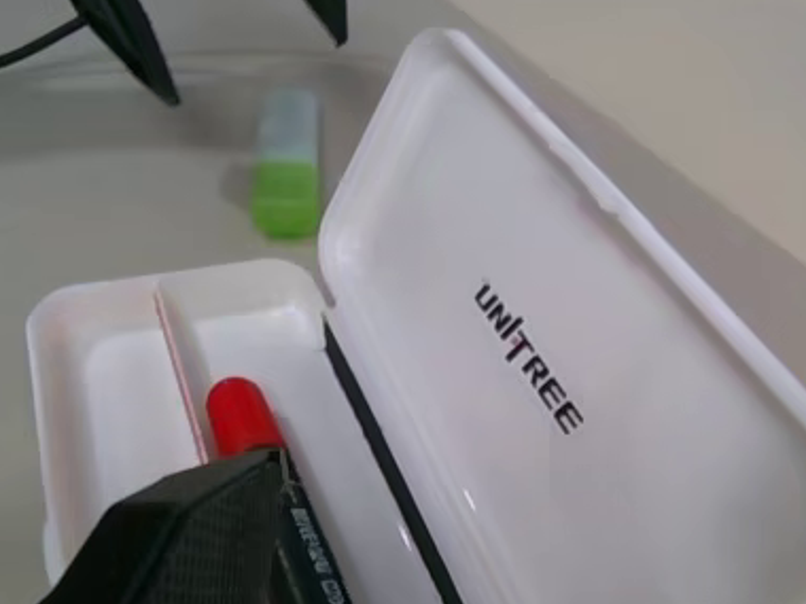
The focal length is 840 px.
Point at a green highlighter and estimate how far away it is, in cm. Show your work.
Pixel: (287, 200)
Opposite edges: (255, 164), (317, 164)
Span in pixels = 317 - 255 = 62 px
Real span ≈ 2.4 cm
Depth = focal length * real span / span in pixels = 840 * 2.4 / 62 = 32.5 cm
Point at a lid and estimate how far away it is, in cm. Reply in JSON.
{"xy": [626, 480], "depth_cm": 17.0}
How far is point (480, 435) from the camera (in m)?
0.21
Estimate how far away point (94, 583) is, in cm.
6.4
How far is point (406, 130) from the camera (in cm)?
25.9
